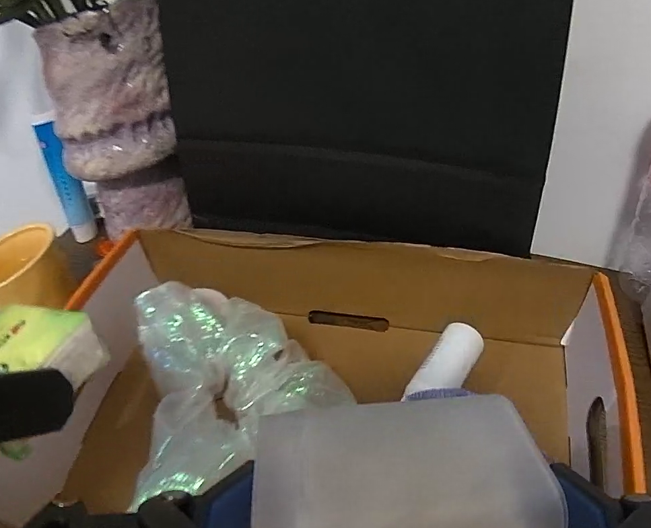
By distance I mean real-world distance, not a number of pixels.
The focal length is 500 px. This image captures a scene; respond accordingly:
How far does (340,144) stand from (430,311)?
12.8cm

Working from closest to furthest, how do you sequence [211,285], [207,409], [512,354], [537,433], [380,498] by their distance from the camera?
[380,498] < [207,409] < [537,433] < [512,354] < [211,285]

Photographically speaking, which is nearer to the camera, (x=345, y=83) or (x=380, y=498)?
(x=380, y=498)

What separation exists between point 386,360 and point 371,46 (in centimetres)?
20.0

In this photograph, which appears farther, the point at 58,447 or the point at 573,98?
the point at 573,98

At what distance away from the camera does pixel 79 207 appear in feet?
1.620

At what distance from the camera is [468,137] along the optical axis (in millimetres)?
270

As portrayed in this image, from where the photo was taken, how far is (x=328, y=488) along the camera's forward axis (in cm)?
10.7

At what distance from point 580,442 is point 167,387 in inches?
9.30

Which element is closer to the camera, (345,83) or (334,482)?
(334,482)

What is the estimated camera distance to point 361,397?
30.9 centimetres

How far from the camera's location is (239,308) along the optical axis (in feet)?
0.919

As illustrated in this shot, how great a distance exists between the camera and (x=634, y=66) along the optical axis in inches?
11.95

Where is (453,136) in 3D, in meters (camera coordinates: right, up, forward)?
(0.070, 0.074, 0.274)

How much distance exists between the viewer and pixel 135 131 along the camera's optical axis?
1.262ft

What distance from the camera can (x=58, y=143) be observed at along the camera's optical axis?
0.447 meters

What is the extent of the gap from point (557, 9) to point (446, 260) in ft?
0.547

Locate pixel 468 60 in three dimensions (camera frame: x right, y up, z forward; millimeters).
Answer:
(71, 111, 245)

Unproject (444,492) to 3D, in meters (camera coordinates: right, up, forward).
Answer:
(0.027, -0.053, 0.105)

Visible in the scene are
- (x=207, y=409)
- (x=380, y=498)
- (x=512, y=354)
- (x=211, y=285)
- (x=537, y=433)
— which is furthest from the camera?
(x=211, y=285)

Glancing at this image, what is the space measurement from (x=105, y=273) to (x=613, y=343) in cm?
32.6

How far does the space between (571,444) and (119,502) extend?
0.912ft

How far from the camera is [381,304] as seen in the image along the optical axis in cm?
34.4
